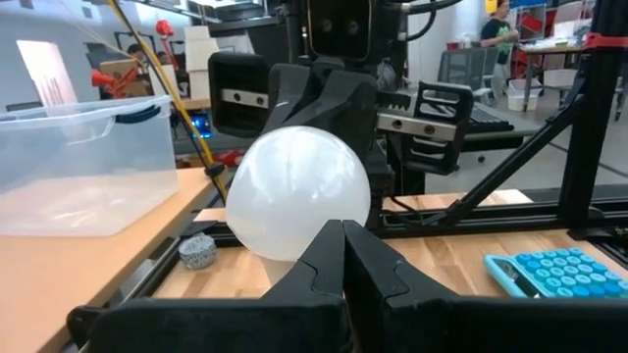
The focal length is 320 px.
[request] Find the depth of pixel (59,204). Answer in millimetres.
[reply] 617 mm
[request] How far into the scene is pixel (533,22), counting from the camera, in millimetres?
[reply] 4291 mm
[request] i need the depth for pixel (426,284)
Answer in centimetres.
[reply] 6.2 cm
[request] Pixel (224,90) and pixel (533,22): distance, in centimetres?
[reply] 545.0 cm
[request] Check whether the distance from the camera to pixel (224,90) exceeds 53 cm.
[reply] no
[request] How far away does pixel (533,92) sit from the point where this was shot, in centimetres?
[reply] 391.1 cm
